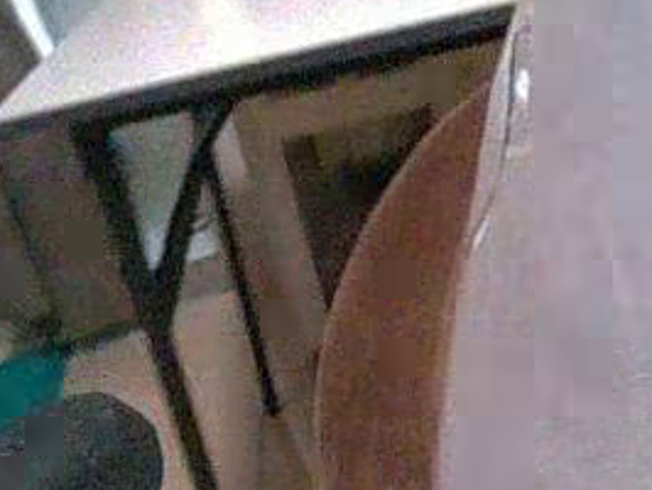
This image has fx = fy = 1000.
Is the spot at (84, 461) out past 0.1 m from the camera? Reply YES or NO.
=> NO
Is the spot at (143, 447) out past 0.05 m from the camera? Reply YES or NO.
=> YES
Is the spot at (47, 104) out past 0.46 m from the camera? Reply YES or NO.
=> YES
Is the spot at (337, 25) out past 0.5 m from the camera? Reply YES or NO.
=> YES
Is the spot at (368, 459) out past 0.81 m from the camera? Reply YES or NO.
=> NO
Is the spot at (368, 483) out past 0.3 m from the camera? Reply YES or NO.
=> YES
